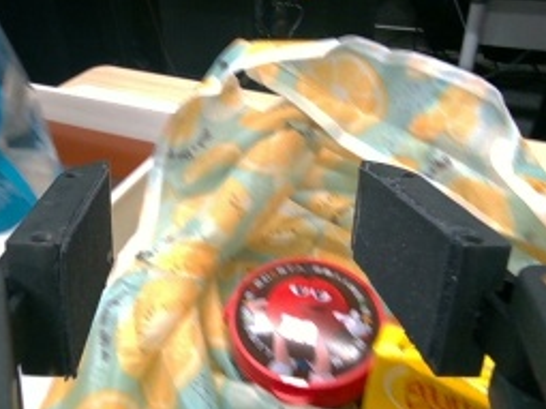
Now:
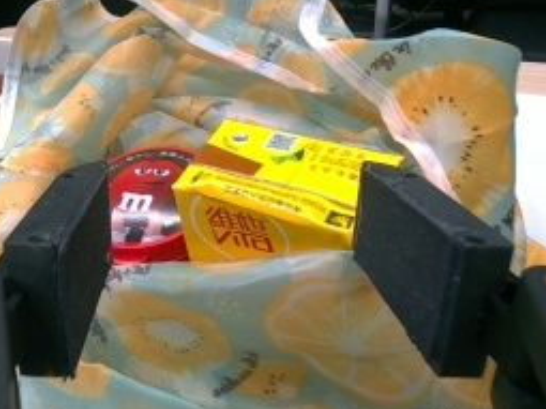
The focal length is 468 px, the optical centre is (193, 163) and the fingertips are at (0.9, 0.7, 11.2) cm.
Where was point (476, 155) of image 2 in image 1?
out of view
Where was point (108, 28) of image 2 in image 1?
[251, 118]
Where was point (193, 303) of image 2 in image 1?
out of view
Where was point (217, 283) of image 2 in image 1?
out of view
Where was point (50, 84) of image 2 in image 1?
[194, 173]
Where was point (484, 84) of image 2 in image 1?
out of view
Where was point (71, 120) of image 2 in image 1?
[221, 221]
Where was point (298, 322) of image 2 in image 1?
out of view
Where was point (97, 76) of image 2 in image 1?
[246, 173]
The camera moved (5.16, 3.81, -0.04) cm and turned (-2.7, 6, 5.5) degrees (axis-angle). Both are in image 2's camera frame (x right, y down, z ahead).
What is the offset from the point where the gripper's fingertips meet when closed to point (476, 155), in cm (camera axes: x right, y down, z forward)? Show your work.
In image 1: out of view, so can't triangulate
Depth ≈ 14.0 cm
Right of the camera = (x − centre x) × depth / focal length = (476 − 193) × 14.0 / 468 = 8.5 cm
Down from the camera = (y − centre y) × depth / focal length = (155 − 163) × 14.0 / 468 = -0.2 cm
From the fingertips = (right, down, depth) − fingertips = (8.5, -0.2, 14.0) − (0.9, 0.7, 11.2) = (7.6, -0.9, 2.8) cm
Is that point where the fingertips would close? no
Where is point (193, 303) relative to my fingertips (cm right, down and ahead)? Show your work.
In image 1: out of view, so can't triangulate
Depth ≈ 15.1 cm
Right of the camera = (x − centre x) × depth / focal length = (193 − 193) × 15.1 / 468 = 0.0 cm
Down from the camera = (y − centre y) × depth / focal length = (303 − 163) × 15.1 / 468 = 4.5 cm
From the fingertips = (right, down, depth) − fingertips = (0.0, 4.5, 15.1) − (0.9, 0.7, 11.2) = (-0.9, 3.8, 3.9) cm
Is that point where the fingertips would close? no
